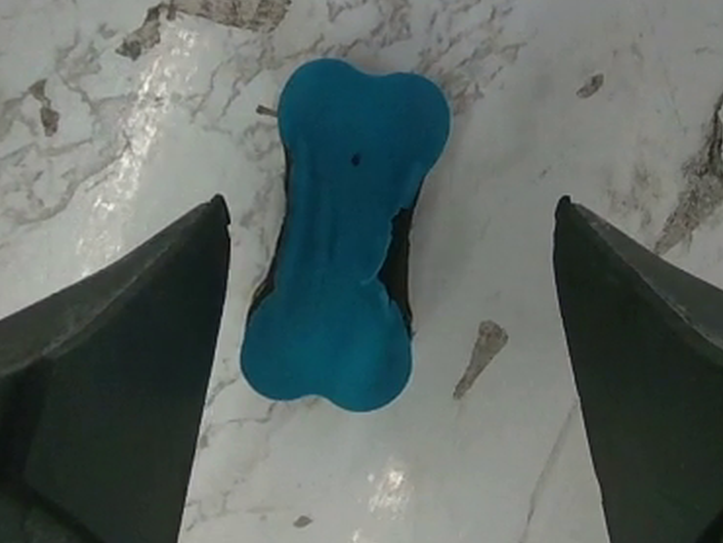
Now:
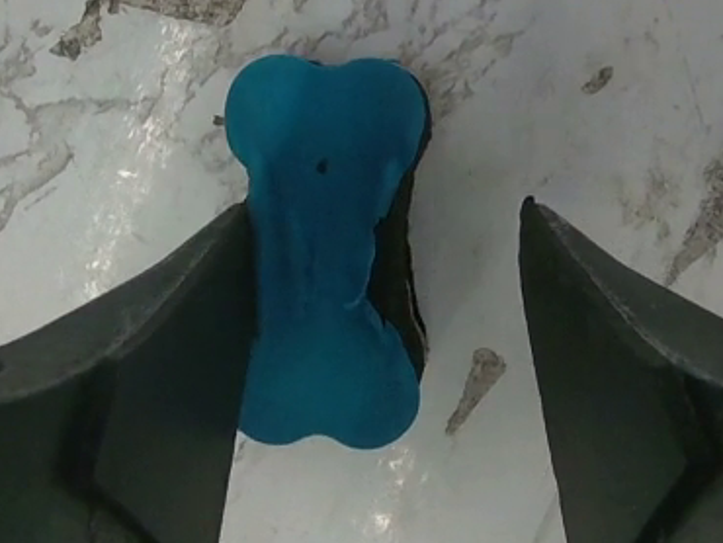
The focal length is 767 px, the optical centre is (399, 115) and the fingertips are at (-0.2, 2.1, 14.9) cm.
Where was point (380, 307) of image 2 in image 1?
[388, 285]
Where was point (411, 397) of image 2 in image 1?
[404, 366]
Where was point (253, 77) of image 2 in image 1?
[301, 80]
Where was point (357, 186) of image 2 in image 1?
[384, 179]
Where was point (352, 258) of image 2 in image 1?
[371, 242]
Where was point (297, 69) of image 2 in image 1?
[341, 75]
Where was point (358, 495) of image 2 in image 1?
[374, 453]
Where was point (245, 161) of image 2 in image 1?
[291, 150]
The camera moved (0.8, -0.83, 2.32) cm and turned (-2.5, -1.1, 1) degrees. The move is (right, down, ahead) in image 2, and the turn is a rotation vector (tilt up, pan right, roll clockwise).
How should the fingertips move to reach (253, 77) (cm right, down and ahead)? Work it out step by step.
In image 1: (301, 80)
Lens distortion: small
With the camera's turn undone = (301, 80) rotated by (2.5, 1.1, -1) degrees = (315, 48)
Shift in x = 315 - 253 = 62 px
Pixels from centre = 315 - 399 = -84 px
Depth = (focal length * move right - pixels from centre * move ahead) / shift = (767 * 0.8 - (-84) * 2.32) / 62 = (613.6 - (-194.88)) / 62 = 808.48 / 62 = 13.0 cm
Right of the camera = (x - centre x) * depth / focal length = (253 - 399) * 13.0 / 767 = -2.5 cm
Down from the camera = (y - centre y) * depth / focal length = (77 - 115) * 13.0 / 767 = -0.6 cm
Offset = (right, down, depth) - fingertips = (-2.5, -0.6, 13.0) - (-0.2, 2.1, 14.9) = (-2.3, -2.7, -1.9) cm
If I closed now, would that point be between the fingertips? no
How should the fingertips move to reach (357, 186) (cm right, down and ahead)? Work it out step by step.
In image 1: (384, 179)
Lens distortion: small
With the camera's turn undone = (384, 179) rotated by (2.5, 1.1, -1) degrees = (400, 146)
Shift in x = 400 - 357 = 43 px
Pixels from centre = 400 - 399 = 1 px
Depth = (focal length * move right - pixels from centre * move ahead) / shift = (767 * 0.8 - 1 * 2.32) / 43 = (613.6 - 2.32) / 43 = 611.28 / 43 = 14.2 cm
Right of the camera = (x - centre x) * depth / focal length = (357 - 399) * 14.2 / 767 = -0.8 cm
Down from the camera = (y - centre y) * depth / focal length = (186 - 115) * 14.2 / 767 = 1.3 cm
Offset = (right, down, depth) - fingertips = (-0.8, 1.3, 14.2) - (-0.2, 2.1, 14.9) = (-0.6, -0.8, -0.7) cm
If I closed now, would that point be between the fingertips? maybe
